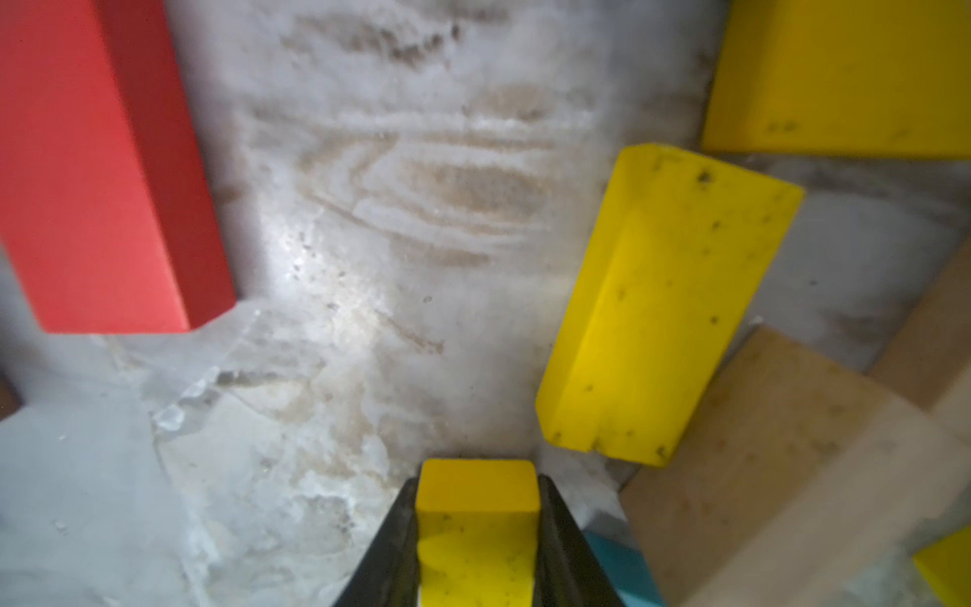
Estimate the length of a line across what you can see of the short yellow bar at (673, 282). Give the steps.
Physical size ≈ 5.9 cm
Edge pixels: (614, 457), (715, 160)
Apparent size = √((715 - 614)² + (457 - 160)²) = 314 px
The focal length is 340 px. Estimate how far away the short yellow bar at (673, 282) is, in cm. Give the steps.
Depth = focal length · physical size / apparent size = 340 · 5.9 / 314 = 6.4 cm
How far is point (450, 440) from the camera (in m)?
0.093
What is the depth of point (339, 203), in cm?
7.2
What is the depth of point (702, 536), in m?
0.074
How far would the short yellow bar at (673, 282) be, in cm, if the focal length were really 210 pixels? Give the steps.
Depth = focal length · physical size / apparent size = 210 · 5.9 / 314 = 3.9 cm
